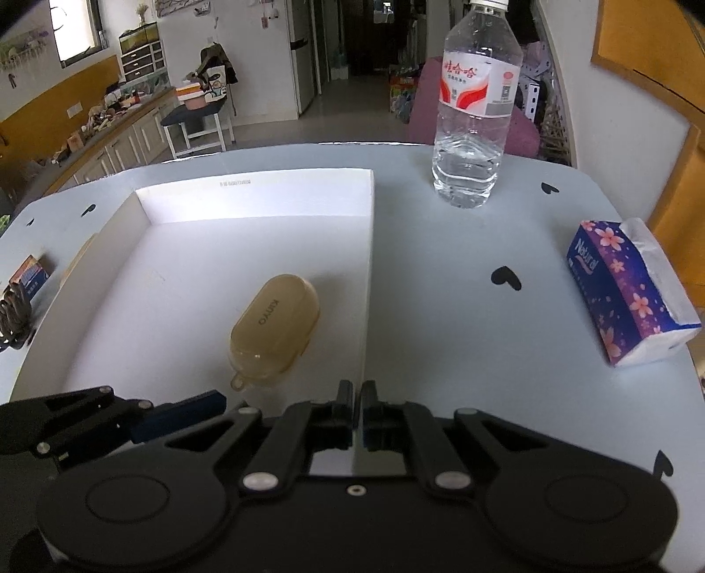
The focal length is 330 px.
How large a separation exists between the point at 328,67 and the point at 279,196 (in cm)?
376.2

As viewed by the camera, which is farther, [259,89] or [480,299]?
[259,89]

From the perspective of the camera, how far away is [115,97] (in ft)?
5.627

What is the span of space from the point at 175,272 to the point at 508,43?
35.7 cm

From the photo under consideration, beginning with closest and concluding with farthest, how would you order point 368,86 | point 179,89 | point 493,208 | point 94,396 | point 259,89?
1. point 94,396
2. point 493,208
3. point 179,89
4. point 259,89
5. point 368,86

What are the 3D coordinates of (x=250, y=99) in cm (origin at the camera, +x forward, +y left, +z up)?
(221.9, 91.4, 171.2)

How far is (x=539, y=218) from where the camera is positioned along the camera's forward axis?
0.308 metres

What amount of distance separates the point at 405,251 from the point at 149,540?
0.269m

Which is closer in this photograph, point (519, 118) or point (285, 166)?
point (285, 166)

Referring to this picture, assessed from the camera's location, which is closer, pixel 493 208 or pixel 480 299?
pixel 480 299

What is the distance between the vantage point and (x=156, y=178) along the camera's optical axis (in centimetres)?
40.3

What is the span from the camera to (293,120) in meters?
2.378

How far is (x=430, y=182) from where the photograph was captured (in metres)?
0.349

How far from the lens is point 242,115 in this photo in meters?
2.332

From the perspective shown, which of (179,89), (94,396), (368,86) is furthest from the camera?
(368,86)

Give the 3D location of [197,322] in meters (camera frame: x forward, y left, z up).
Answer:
(0.234, 0.128, -0.013)

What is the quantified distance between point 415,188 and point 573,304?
8.01 inches

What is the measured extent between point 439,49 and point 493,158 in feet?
7.890

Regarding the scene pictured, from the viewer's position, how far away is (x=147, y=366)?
210mm

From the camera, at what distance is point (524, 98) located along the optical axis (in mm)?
533

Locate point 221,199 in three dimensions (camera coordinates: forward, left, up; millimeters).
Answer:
(299, 141, 107)

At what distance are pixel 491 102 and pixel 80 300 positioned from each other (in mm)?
406

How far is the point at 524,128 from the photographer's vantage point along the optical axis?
1.614 feet
